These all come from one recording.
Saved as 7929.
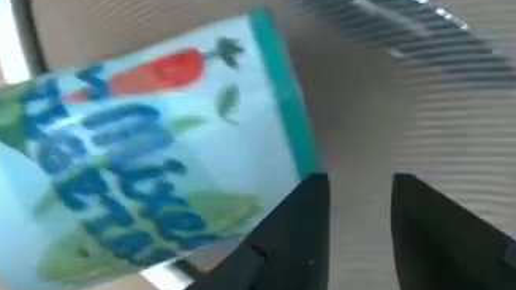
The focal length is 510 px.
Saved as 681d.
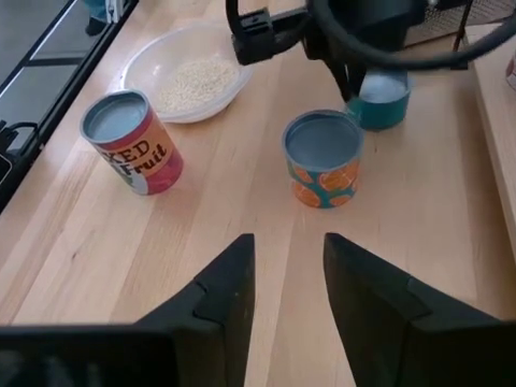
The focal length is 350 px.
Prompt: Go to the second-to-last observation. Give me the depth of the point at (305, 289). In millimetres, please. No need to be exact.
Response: Approx. 62 mm

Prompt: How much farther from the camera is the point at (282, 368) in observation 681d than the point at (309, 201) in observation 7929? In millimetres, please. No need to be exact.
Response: 162 mm

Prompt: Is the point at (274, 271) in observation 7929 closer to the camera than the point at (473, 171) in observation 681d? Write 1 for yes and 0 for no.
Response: 1

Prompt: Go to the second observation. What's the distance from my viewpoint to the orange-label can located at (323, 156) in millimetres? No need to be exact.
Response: Approx. 277 mm

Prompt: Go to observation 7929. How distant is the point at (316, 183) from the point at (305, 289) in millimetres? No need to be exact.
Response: Approx. 36 mm

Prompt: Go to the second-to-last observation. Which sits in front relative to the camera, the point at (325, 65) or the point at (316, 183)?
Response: The point at (316, 183)

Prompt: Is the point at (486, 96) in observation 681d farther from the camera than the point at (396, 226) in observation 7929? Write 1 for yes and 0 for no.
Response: 1

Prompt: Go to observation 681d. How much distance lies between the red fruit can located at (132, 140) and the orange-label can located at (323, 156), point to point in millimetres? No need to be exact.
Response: Approx. 160 mm

